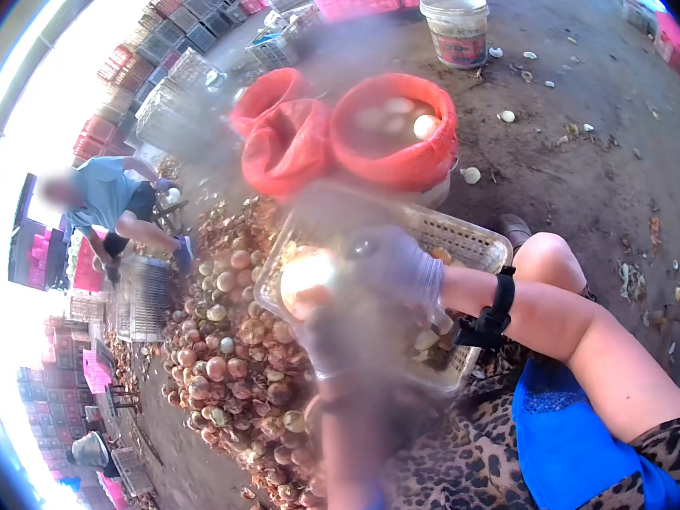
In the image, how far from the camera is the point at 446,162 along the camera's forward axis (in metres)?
0.59

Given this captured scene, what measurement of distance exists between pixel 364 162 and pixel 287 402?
82.2cm

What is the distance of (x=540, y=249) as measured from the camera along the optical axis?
277mm

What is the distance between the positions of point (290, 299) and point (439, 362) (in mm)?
559

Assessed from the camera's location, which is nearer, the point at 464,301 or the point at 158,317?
the point at 464,301

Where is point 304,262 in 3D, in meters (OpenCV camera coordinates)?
(-0.043, 0.009, 0.315)

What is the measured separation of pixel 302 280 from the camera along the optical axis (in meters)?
0.30

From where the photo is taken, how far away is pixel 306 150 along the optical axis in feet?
1.94

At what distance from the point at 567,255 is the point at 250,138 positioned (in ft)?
2.75

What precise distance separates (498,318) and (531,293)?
0.156 ft

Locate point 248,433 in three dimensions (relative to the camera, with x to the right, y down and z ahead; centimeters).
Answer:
(-38.6, 71.3, 82.8)

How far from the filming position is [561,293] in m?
0.21

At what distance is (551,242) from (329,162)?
1.633 feet

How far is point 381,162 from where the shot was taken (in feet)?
1.80

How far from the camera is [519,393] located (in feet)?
0.66

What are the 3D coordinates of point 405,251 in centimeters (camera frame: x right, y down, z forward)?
(7.0, -0.4, 27.5)

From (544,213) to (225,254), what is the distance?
1203 mm

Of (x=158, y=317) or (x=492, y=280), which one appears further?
(x=158, y=317)

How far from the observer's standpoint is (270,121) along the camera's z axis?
0.73 metres

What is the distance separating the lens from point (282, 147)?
27.41 inches
